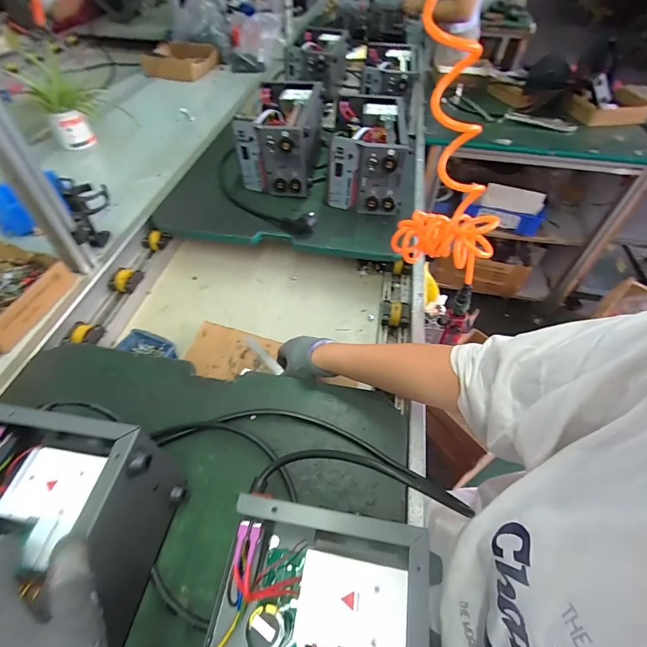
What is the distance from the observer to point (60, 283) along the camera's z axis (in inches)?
25.74

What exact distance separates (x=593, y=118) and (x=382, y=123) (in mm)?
889

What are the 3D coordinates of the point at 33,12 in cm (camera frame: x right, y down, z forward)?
(-146.8, -157.7, 183.9)

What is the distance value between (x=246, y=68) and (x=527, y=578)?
1.740 m

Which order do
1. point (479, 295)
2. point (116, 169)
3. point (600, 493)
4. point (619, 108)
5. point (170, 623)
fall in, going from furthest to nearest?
point (479, 295)
point (619, 108)
point (116, 169)
point (170, 623)
point (600, 493)

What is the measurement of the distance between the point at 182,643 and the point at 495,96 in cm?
171.4

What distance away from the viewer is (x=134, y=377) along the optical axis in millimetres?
550

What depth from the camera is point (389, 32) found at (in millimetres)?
1897

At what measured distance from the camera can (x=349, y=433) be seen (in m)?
0.504

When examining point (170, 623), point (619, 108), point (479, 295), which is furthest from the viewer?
point (479, 295)

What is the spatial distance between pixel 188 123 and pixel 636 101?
4.949 feet

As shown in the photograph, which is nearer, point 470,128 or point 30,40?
point 470,128

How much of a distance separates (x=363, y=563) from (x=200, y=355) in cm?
48.6

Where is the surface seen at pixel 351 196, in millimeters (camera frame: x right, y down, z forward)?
(64, -286, 819)

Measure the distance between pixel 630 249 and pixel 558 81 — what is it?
1082 mm

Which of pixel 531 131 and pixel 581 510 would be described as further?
pixel 531 131

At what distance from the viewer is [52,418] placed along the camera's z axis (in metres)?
0.338

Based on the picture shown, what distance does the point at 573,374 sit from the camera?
0.287 meters

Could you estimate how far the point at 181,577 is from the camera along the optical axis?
397 millimetres

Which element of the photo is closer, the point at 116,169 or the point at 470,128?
the point at 470,128

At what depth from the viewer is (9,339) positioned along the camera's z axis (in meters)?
0.571

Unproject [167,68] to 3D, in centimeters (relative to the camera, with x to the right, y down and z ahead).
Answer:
(-56.0, -91.7, 130.6)

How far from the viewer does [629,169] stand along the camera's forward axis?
44.68 inches
